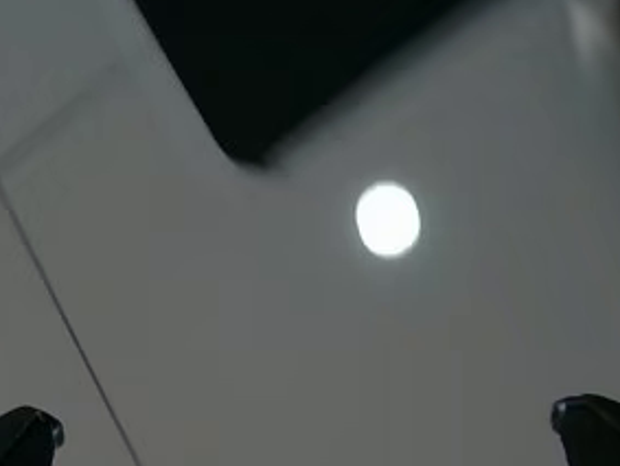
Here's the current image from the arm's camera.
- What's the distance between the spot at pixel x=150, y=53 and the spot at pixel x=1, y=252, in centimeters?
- 23.0 cm
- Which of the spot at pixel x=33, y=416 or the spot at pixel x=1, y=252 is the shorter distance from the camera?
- the spot at pixel x=33, y=416
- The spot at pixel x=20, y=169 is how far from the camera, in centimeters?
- 79.6 cm
